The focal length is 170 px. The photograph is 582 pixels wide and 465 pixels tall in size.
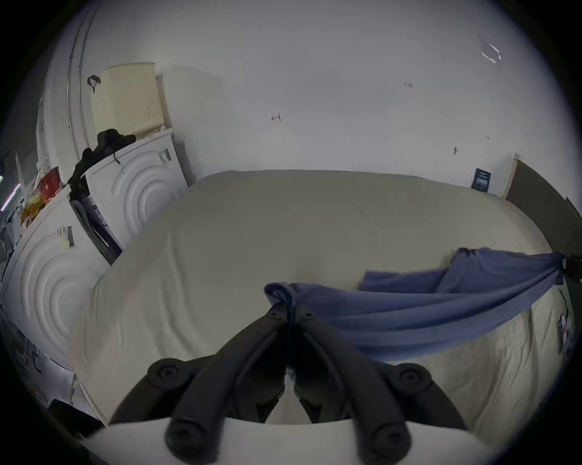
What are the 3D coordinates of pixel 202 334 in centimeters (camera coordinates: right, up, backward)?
(-15.1, -17.4, -23.5)

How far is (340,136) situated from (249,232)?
0.636 m

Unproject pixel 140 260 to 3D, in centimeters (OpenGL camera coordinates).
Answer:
(-45.6, -8.1, -38.6)

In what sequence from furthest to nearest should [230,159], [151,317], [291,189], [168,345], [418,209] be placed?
[230,159] > [291,189] > [418,209] > [151,317] > [168,345]

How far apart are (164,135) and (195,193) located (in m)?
0.420

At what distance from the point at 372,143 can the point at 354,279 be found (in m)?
0.709

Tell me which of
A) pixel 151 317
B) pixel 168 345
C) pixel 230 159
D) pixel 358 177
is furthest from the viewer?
pixel 230 159

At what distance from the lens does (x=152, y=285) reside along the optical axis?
31.7 cm

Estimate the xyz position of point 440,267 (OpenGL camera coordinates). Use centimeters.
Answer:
(33.3, -7.6, -28.5)

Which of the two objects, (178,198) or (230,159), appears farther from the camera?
(230,159)

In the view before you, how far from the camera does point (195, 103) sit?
2.265 ft

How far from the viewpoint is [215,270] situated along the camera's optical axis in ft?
1.140

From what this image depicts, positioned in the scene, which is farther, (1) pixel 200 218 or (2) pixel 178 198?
(2) pixel 178 198

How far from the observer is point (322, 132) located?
0.722m

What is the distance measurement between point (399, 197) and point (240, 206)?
55.7 centimetres

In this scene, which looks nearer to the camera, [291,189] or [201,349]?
[201,349]

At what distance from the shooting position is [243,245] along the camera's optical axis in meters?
0.404

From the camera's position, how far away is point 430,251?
1.066 feet

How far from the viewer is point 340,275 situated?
31.2 centimetres

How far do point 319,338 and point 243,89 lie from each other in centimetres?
97.9

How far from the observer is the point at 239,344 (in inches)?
2.52

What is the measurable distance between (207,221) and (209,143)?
628 millimetres

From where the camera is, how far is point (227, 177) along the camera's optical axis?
80.8 centimetres
